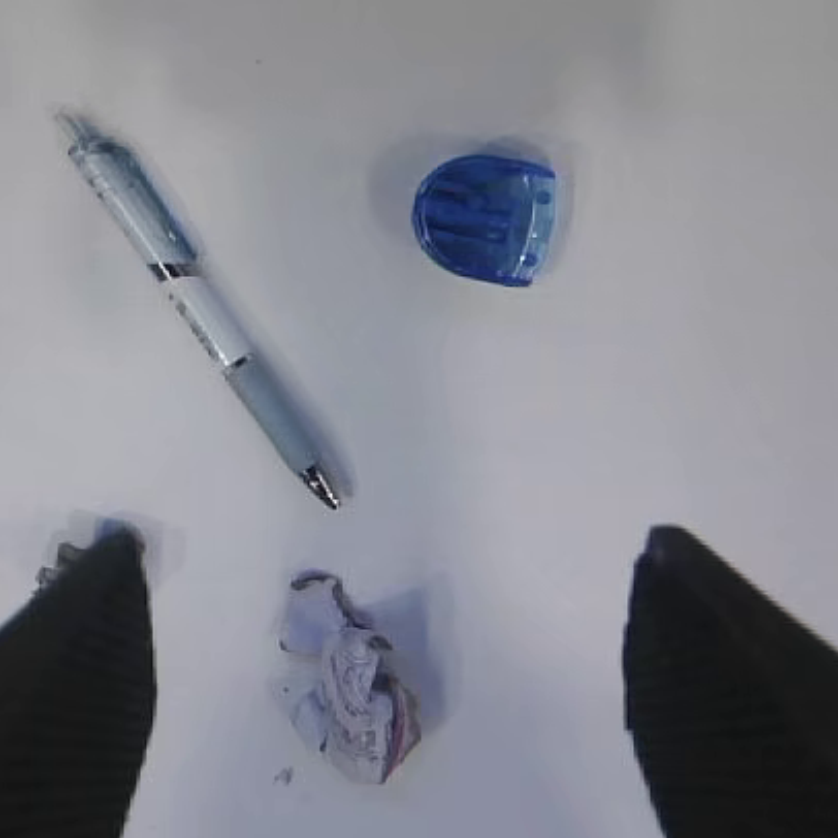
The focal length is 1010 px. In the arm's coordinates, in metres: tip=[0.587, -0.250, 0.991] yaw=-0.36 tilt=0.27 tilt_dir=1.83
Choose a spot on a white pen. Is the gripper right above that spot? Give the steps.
White pen: pixel (106, 159)
Where the gripper would land: (470, 300)
Error right in the picture ≈ -0.113 m
Error up in the picture ≈ 0.042 m
Picture right, in the arm's axes = (cos(yaw), sin(yaw)) = (cos(-0.36), sin(-0.36)) = (0.936, -0.352)
Picture up, in the arm's axes = (-sin(yaw), cos(yaw)) = (0.352, 0.936)
Move = error right × picture right + error up × picture up = -0.113 × (0.936, -0.352) + 0.042 × (0.352, 0.936) = (-0.091, 0.079) m
Target = tip + move = (0.587, -0.250) + (-0.091, 0.079) = (0.496, -0.171) m
Distance to move = √((-0.091)² + 0.079²) = 0.121 m
Lined up (within 0.02 m)? 0.121 ≥ 0.02, so no
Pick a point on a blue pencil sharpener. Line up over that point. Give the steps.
Blue pencil sharpener: pixel (486, 209)
Where the gripper would land: (470, 300)
Error right in the picture ≈ 0.004 m
Error up in the picture ≈ 0.028 m
Picture right, in the arm's axes = (cos(yaw), sin(yaw)) = (cos(-0.36), sin(-0.36)) = (0.936, -0.352)
Picture up, in the arm's axes = (-sin(yaw), cos(yaw)) = (0.352, 0.936)
Move = error right × picture right + error up × picture up = 0.004 × (0.936, -0.352) + 0.028 × (0.352, 0.936) = (0.014, 0.025) m
Target = tip + move = (0.587, -0.250) + (0.014, 0.025) = (0.601, -0.225) m
Distance to move = √(0.014² + 0.025²) = 0.029 m
Lined up before the move (within 0.02 m)? 0.029 ≥ 0.02, so no
